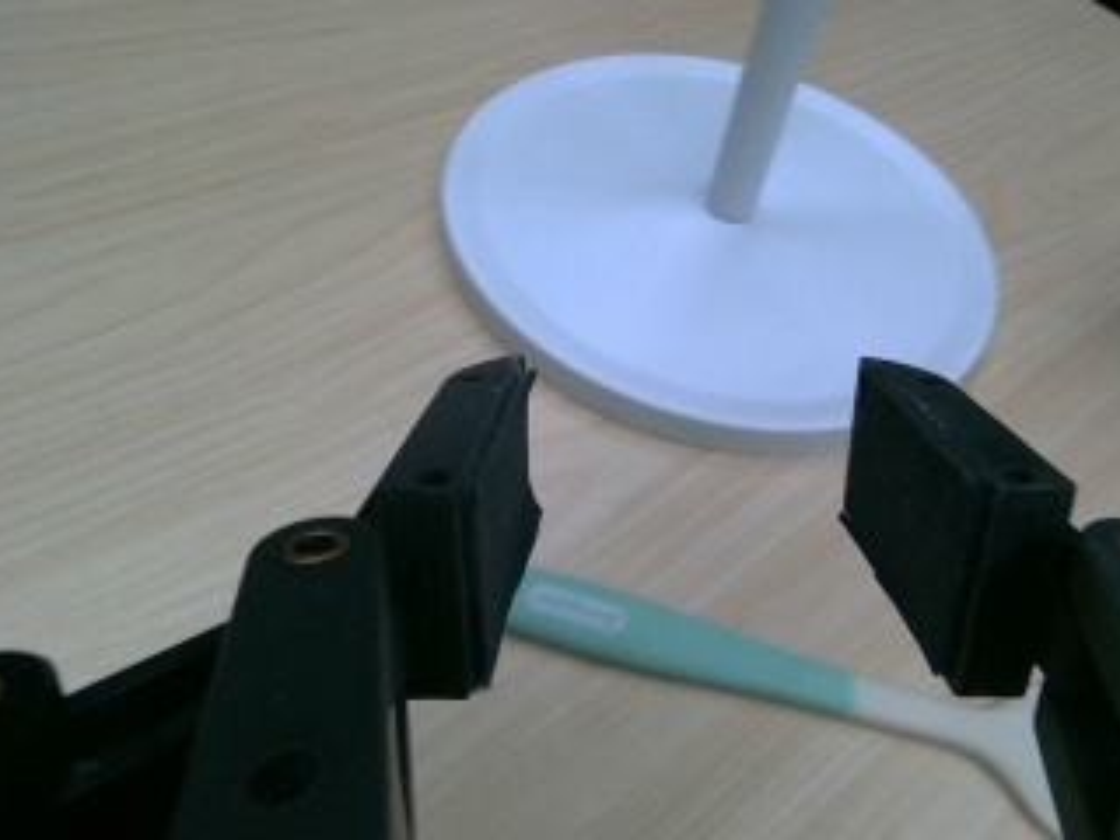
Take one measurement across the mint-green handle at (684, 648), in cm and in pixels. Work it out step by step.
True span ~ 1.5 cm
Opposite edges: (676, 678), (693, 617)
Apparent span = sqrt((693 - 676)**2 + (678 - 617)**2) = 63 px
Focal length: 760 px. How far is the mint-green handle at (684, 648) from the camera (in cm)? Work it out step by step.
Distance = focal length * true span / apparent span = 760 * 1.5 / 63 = 18.1 cm
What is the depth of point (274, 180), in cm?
27.0
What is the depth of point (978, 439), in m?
0.086
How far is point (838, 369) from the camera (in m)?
0.247
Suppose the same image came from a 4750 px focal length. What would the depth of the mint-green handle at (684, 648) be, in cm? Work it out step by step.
Distance = focal length * true span / apparent span = 4750 * 1.5 / 63 = 113.1 cm
